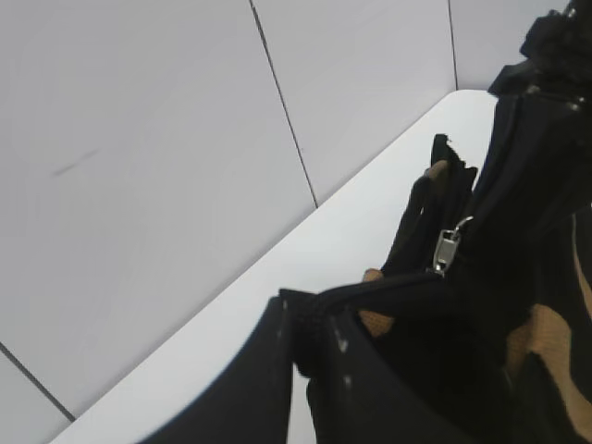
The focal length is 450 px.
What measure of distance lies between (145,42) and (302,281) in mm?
301

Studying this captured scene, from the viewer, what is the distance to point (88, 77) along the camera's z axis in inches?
15.36

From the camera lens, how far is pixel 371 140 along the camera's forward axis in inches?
26.23

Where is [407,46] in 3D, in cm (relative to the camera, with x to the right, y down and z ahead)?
(15.8, -23.7, 66.6)

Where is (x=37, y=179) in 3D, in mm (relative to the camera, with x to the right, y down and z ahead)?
(-217, -24, 380)

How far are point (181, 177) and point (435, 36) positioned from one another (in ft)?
1.52

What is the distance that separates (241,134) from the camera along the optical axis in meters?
0.52

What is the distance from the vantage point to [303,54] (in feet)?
1.79

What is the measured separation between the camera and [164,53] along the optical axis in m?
0.43

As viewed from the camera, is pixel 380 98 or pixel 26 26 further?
pixel 380 98

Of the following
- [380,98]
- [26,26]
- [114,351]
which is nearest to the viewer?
[26,26]

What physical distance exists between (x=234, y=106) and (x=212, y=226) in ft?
0.45

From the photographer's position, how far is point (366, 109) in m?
0.64

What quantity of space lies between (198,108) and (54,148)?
14.5 cm

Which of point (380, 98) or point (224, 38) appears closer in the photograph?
point (224, 38)

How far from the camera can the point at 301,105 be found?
0.56 m

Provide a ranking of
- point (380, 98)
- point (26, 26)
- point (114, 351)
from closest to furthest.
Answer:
point (26, 26) → point (114, 351) → point (380, 98)

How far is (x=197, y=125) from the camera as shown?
47.7cm

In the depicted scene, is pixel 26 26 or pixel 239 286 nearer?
pixel 26 26

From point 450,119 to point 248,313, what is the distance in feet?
1.44

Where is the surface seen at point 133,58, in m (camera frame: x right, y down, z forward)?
(-0.149, -0.136, 0.413)

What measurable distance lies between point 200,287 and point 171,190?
0.12 metres

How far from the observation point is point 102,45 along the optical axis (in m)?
0.39
